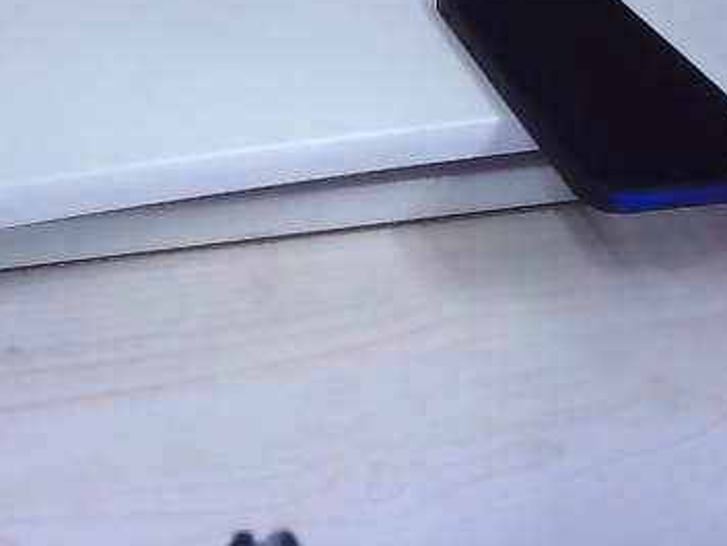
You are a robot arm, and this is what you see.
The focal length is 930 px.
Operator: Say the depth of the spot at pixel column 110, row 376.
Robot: Roughly 30.9 centimetres.
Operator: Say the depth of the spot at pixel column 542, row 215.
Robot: Roughly 39.4 centimetres.
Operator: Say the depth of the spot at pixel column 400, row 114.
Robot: Roughly 34.5 centimetres.
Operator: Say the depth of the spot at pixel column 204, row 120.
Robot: Roughly 33.1 centimetres.
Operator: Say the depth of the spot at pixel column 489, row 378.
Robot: Roughly 32.3 centimetres.
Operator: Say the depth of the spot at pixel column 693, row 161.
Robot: Roughly 31.9 centimetres.
